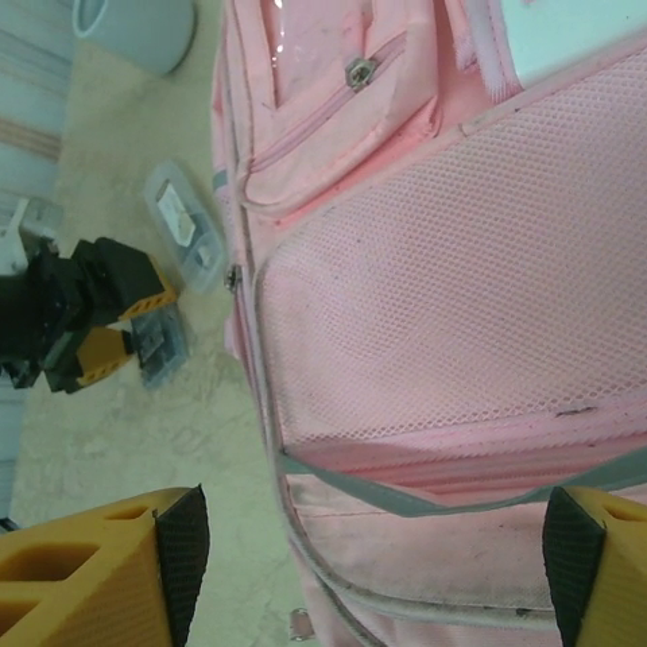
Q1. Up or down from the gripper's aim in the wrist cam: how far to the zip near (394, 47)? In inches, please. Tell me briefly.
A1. Approximately 3.1 inches up.

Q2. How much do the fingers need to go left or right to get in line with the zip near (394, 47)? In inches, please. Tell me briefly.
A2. Best guess: 0.2 inches to the right.

